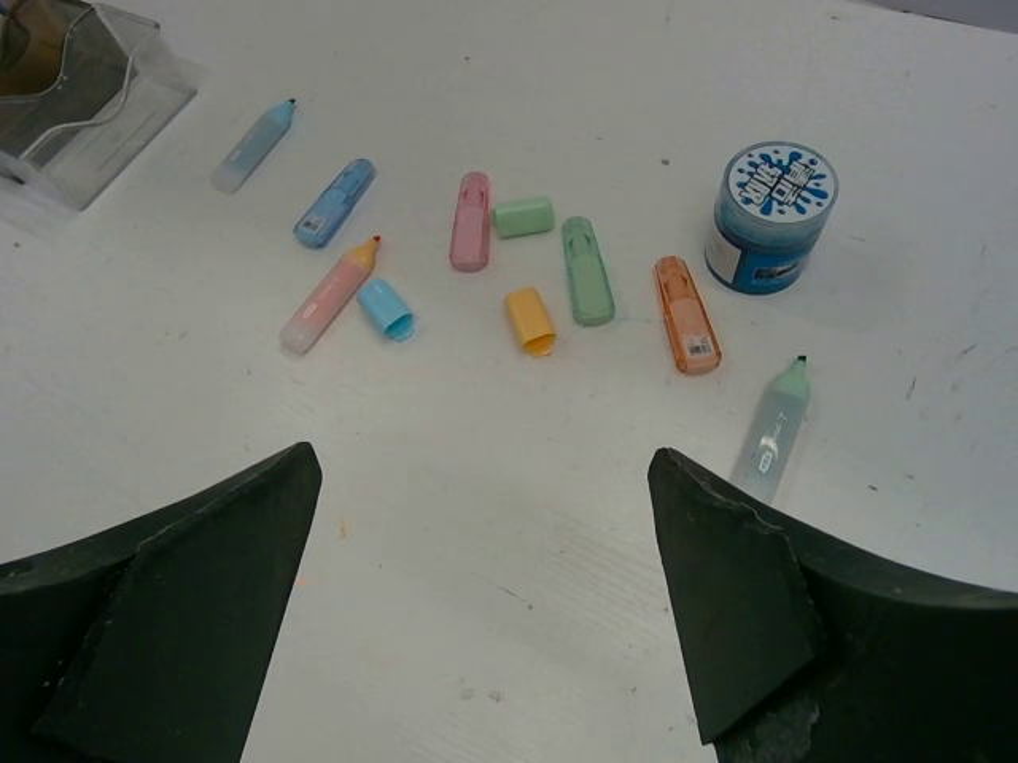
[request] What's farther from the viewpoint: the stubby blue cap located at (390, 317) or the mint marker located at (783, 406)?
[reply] the stubby blue cap
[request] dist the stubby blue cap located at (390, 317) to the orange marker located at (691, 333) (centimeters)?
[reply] 19.3 centimeters
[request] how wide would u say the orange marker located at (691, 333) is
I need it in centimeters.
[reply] 2.6 centimeters
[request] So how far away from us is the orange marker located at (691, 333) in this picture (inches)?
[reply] 15.1 inches
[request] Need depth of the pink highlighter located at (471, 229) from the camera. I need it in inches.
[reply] 17.3 inches
